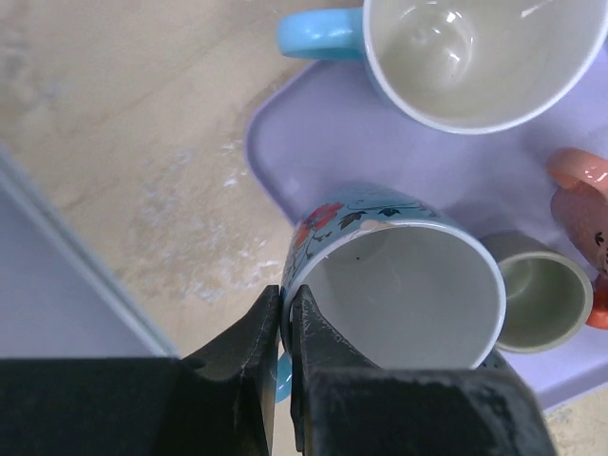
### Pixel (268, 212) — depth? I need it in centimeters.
Roughly 26.9 cm from the viewpoint.

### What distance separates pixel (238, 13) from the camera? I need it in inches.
That's 9.0 in.

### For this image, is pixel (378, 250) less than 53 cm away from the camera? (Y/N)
Y

